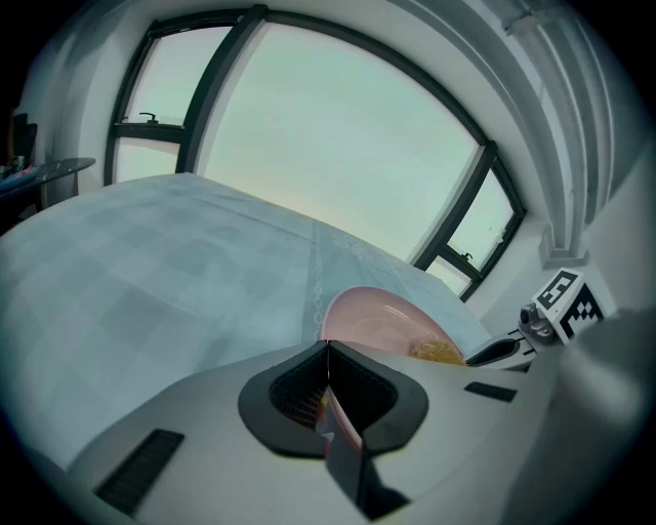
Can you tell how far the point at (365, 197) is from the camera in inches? 33.1
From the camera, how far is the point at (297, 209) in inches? 33.4
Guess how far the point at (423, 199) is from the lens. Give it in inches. 33.8
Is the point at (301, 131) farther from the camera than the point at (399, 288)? Yes
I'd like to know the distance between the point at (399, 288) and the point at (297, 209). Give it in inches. 27.5
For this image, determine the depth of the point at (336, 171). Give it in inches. 29.9
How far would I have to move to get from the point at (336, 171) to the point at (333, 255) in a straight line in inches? 24.3
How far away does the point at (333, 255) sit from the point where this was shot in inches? 14.5
